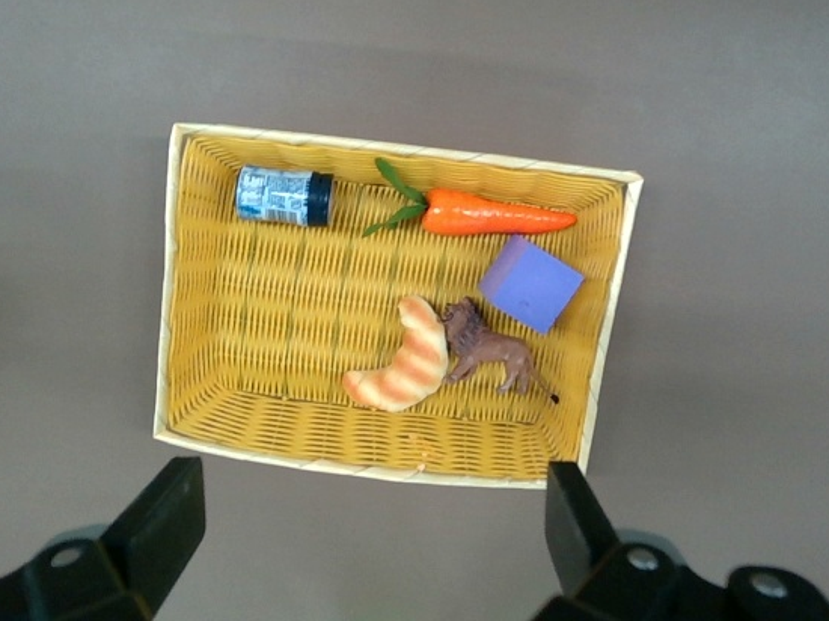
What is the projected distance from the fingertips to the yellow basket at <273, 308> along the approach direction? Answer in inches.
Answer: ~15.5 in.
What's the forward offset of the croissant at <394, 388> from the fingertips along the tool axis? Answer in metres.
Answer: ~0.363 m.
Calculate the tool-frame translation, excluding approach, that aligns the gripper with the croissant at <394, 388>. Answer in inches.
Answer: Left 0.4 in and down 3.9 in.
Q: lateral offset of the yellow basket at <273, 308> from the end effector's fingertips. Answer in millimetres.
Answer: Left 125 mm.
